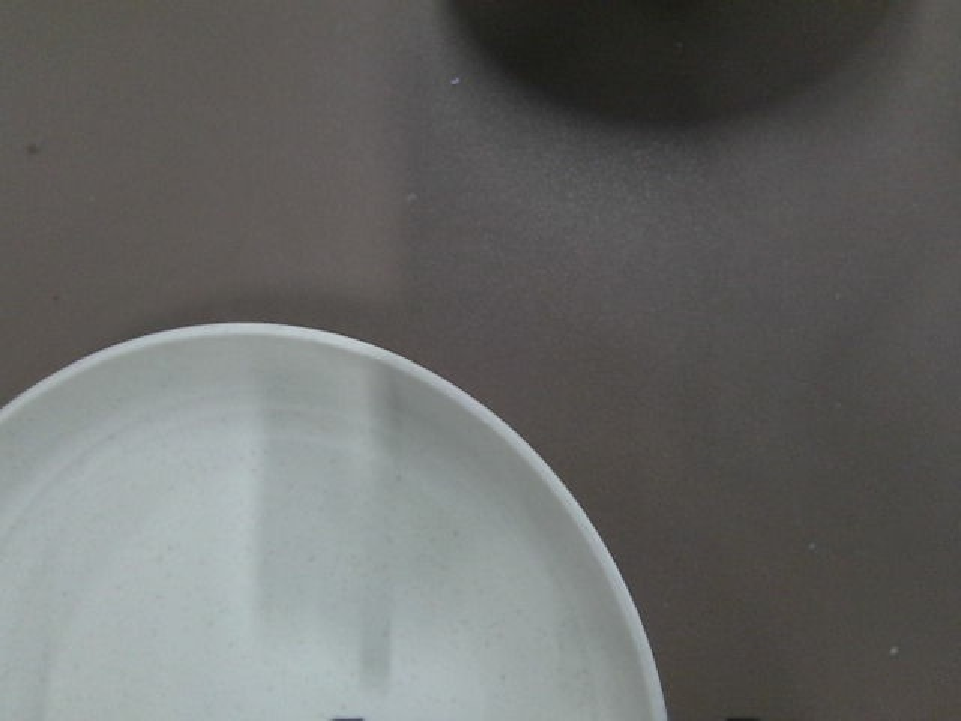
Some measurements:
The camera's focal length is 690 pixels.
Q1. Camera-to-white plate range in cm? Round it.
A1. Looks like 19 cm.

